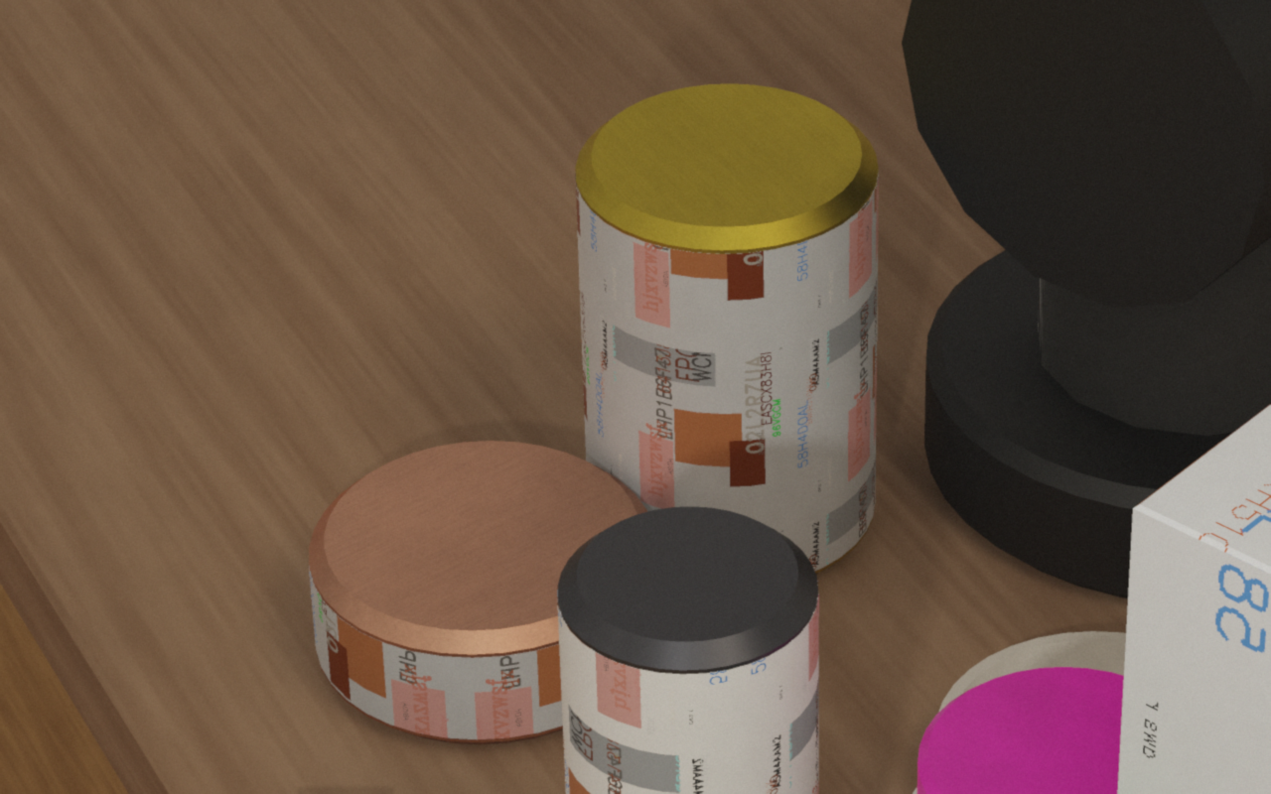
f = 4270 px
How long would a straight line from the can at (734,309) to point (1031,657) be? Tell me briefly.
A straight line from the can at (734,309) to point (1031,657) would be 110mm long.
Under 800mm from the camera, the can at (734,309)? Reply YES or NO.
NO
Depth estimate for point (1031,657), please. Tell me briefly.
Point (1031,657) is at a depth of 1023mm.
